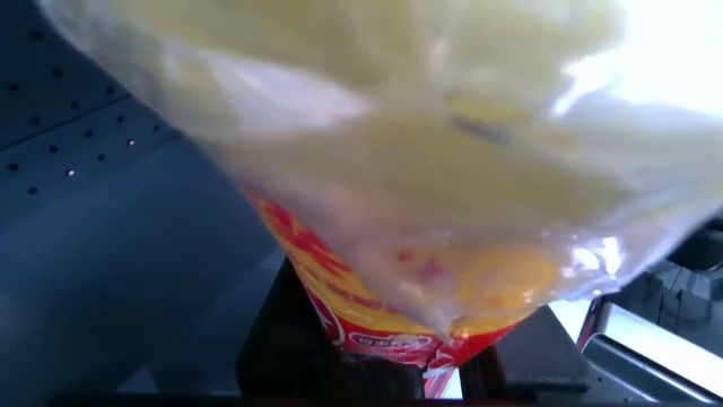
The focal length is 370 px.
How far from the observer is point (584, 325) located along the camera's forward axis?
46.2cm

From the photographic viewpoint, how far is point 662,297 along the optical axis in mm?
470

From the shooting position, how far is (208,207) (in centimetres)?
31.7

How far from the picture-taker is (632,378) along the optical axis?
421 mm

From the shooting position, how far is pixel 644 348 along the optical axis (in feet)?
1.39

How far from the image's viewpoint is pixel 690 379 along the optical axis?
0.40 metres

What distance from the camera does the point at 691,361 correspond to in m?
0.42

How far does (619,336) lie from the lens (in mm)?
429
